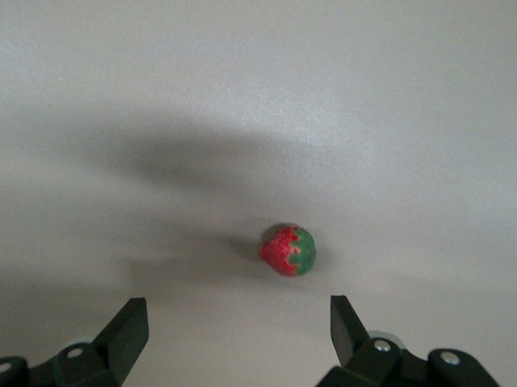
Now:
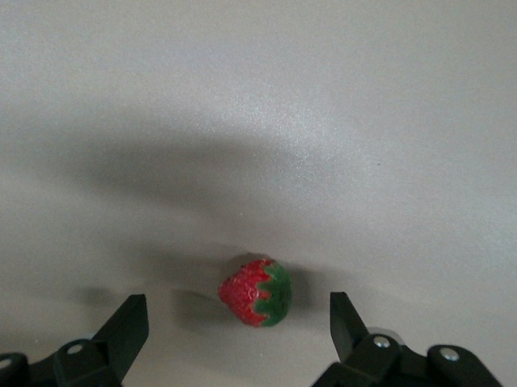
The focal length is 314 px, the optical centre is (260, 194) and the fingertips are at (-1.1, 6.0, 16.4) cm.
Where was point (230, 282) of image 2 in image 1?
[268, 244]
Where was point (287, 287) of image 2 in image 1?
[313, 247]
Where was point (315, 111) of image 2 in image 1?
[325, 109]
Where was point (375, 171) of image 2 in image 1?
[376, 153]
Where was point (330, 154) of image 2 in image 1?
[339, 142]
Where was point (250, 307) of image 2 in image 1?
[285, 260]
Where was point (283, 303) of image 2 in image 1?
[310, 258]
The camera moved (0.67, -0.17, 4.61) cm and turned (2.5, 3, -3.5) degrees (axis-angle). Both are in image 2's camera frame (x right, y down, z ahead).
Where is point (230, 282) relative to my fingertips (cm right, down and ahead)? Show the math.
Match in image 1: (268, 244)
Lens distortion: small
With the camera's turn undone = (268, 244) rotated by (-2.5, -3, 3.5) degrees = (248, 258)
Shift in y = 258 - 282 = -24 px
Pixels from centre = 258 - 194 = 64 px
Depth = (focal length × move down - pixels from centre × move ahead) / shift = (314 × (-0.17) - 64 × 4.61) / (-24) = (-53.38 - 295.04) / (-24) = -348.42 / (-24) = 14.5 cm
Right of the camera = (x - centre x) × depth / focal length = (230 - 260) × 14.5 / 314 = -1.4 cm
Down from the camera = (y - centre y) × depth / focal length = (282 - 194) × 14.5 / 314 = 4.1 cm
Offset = (right, down, depth) - fingertips = (-1.4, 4.1, 14.5) - (-1.1, 6.0, 16.4) = (-0.3, -1.9, -1.9) cm
If I closed now, would that point be between the fingertips? no
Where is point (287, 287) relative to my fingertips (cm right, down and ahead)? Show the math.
Match in image 1: (313, 247)
Lens distortion: small
With the camera's turn undone = (313, 247) rotated by (-2.5, -3, 3.5) degrees = (293, 263)
Shift in y = 263 - 287 = -24 px
Pixels from centre = 263 - 194 = 69 px
Depth = (focal length × move down - pixels from centre × move ahead) / shift = (314 × (-0.17) - 69 × 4.61) / (-24) = (-53.38 - 318.09) / (-24) = -371.47 / (-24) = 15.5 cm
Right of the camera = (x - centre x) × depth / focal length = (287 - 260) × 15.5 / 314 = 1.3 cm
Down from the camera = (y - centre y) × depth / focal length = (287 - 194) × 15.5 / 314 = 4.6 cm
Offset = (right, down, depth) - fingertips = (1.3, 4.6, 15.5) - (-1.1, 6.0, 16.4) = (2.4, -1.4, -0.9) cm
If I closed now, would that point be between the fingertips? maybe
